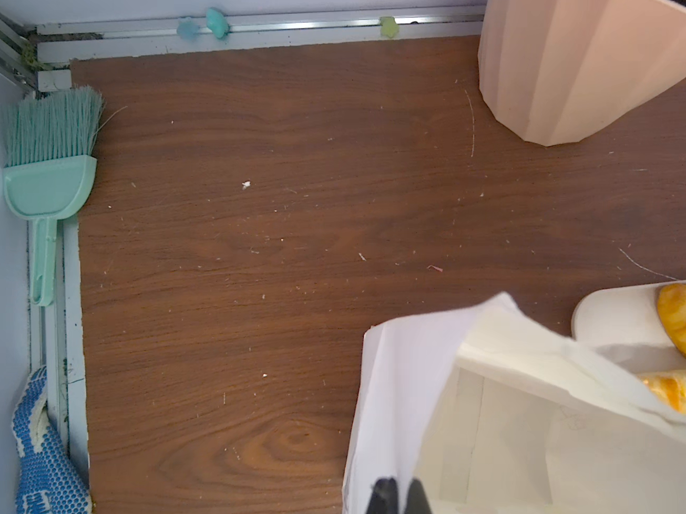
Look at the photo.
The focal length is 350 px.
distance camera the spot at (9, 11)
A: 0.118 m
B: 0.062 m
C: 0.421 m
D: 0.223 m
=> C: 0.421 m
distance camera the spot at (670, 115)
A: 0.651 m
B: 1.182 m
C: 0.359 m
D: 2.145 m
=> C: 0.359 m
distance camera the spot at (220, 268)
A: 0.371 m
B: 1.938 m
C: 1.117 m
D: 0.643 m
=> A: 0.371 m
